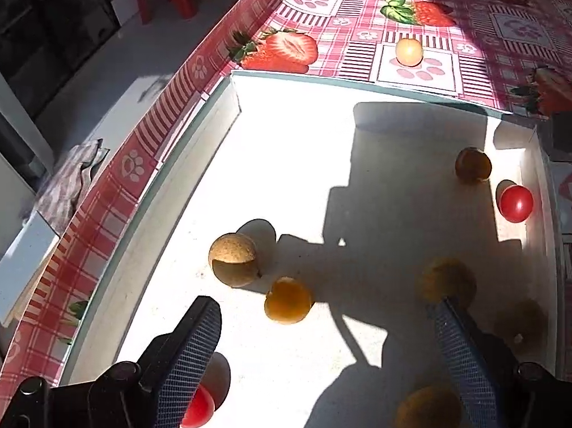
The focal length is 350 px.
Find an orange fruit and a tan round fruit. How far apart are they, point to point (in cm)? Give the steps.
Orange fruit: at (288, 301), depth: about 14.8 cm
Tan round fruit: at (233, 260), depth: about 15.5 cm
Offset in the image plane: about 3.1 cm
Depth offset = 15.5 - 14.8 = 0.7 cm
Total distance = sqrt(offset in the image plane^2 + depth offset^2) = sqrt(3.1^2 + 0.7^2) = 3.2 cm
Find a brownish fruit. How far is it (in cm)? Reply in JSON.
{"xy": [473, 165], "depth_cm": 19.0}
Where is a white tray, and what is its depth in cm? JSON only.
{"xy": [233, 116], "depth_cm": 23.9}
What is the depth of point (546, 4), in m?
0.377
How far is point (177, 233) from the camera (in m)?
0.189
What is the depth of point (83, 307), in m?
0.150
